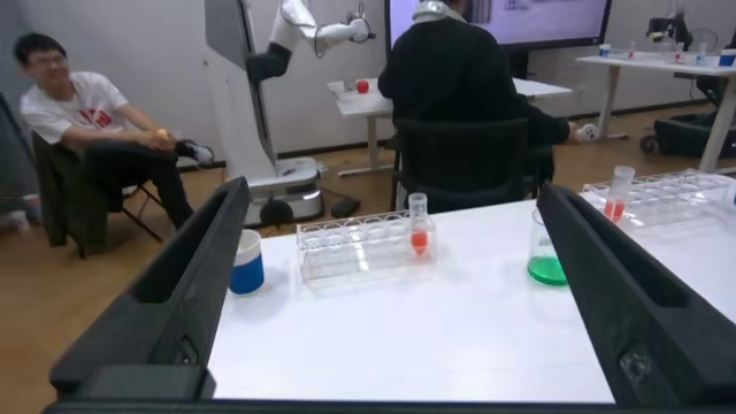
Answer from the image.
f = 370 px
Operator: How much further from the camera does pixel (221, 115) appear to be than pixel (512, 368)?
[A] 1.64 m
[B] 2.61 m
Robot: A
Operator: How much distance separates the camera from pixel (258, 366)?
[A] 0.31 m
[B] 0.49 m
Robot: B
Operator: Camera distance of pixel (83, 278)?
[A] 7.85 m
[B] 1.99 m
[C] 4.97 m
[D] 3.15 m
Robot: B
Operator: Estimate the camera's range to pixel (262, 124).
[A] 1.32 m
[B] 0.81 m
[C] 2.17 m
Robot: C
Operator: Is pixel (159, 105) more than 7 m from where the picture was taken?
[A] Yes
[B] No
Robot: B
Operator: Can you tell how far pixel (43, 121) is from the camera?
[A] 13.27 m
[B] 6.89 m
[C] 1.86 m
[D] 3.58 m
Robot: C
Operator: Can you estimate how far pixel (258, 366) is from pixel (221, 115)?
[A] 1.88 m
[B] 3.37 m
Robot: A
